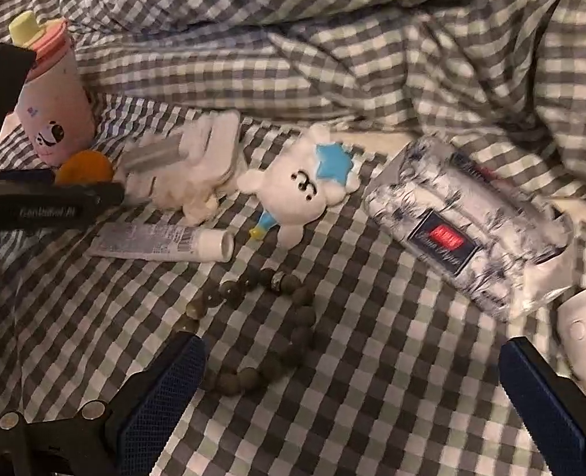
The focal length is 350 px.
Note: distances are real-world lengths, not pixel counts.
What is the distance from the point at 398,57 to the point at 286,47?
9.1 centimetres

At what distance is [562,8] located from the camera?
0.427 ft

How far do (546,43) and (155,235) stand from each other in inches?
11.27

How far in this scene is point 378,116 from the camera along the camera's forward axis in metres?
0.277

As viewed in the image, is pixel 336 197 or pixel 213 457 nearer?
pixel 213 457

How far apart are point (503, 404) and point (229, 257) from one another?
0.180m

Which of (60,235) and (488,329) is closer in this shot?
(488,329)

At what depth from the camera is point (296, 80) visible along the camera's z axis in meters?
0.273

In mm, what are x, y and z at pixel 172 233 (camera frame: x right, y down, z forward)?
(-79, -3, 222)

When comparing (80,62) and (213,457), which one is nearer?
(213,457)

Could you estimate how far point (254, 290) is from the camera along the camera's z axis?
0.206 meters

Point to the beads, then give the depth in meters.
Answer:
(262, 325), 0.192 meters

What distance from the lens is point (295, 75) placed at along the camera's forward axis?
271 millimetres

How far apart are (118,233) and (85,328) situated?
7.5 cm

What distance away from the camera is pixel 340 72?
0.840 ft

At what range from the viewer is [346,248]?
0.217m

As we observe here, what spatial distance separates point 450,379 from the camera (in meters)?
0.161

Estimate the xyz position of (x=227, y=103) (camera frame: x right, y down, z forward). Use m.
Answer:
(-0.063, -0.121, 0.302)
